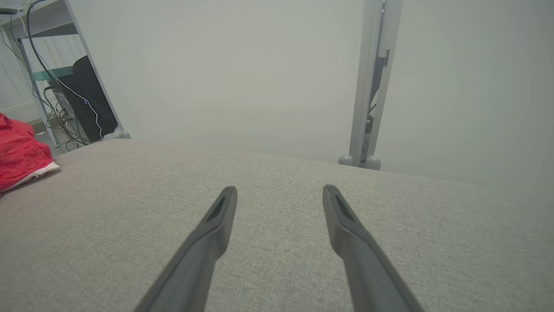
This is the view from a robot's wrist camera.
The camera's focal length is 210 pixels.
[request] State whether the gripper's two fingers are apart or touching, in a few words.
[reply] Apart, with the gripper open
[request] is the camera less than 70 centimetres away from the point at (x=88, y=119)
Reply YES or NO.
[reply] NO
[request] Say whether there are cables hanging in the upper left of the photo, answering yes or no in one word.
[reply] Yes
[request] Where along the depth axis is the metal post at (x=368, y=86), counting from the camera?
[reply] 51.2 centimetres
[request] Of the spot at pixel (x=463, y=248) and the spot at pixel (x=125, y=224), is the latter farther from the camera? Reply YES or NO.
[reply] YES
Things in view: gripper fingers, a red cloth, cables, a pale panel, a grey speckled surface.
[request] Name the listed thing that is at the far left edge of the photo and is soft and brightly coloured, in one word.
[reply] Cloth
